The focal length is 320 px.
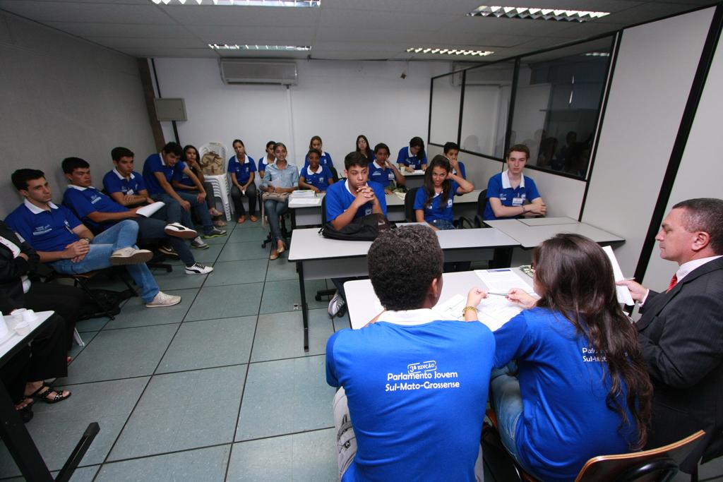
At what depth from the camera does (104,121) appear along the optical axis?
13.3 feet

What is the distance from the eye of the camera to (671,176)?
1.95 meters

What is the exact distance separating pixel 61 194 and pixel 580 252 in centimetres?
424

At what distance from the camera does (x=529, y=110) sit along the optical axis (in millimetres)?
7246

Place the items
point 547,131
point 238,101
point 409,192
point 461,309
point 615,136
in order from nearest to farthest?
1. point 461,309
2. point 615,136
3. point 409,192
4. point 238,101
5. point 547,131

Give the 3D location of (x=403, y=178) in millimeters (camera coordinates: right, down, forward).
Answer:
(600, -888, 4625)

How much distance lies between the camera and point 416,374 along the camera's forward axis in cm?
76

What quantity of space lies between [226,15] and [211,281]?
2.61 metres

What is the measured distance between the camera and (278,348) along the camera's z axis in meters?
2.35

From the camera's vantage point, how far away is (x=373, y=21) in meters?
3.33

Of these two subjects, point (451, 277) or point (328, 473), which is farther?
point (451, 277)

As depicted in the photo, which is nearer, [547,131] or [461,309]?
[461,309]

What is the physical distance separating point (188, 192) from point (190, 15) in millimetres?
2294

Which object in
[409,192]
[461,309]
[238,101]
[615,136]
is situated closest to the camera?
[461,309]

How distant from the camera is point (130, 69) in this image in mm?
4961

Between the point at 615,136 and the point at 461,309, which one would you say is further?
the point at 615,136

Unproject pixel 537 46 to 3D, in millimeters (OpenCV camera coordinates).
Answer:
(2577, -2840, 4734)

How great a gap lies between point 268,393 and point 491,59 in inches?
258

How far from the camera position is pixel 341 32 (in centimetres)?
377

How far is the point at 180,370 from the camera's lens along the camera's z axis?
2150 mm

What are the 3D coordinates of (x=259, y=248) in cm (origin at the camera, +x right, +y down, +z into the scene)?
(-132, 10, 419)

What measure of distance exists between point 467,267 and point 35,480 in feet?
10.2

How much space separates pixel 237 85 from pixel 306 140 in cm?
150
